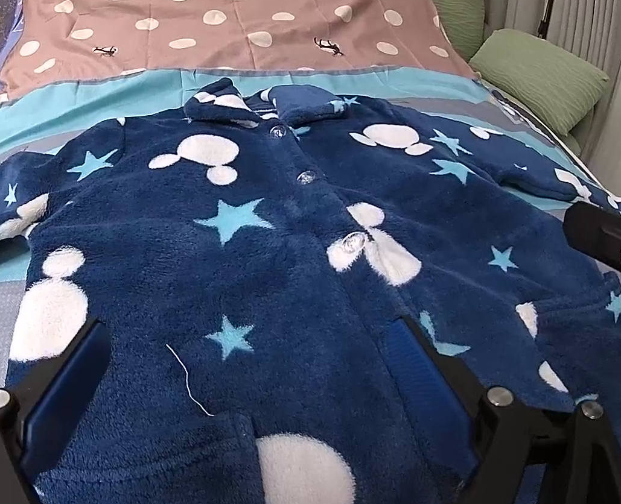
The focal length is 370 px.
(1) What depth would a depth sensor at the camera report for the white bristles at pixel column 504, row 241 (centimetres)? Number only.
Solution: No white bristles in view.
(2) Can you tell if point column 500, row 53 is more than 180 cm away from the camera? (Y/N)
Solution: N.
